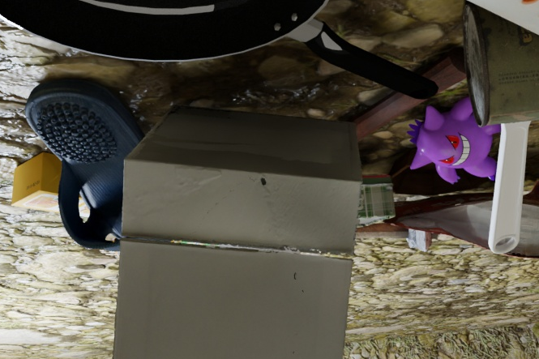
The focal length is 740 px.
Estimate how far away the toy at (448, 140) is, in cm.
71.7
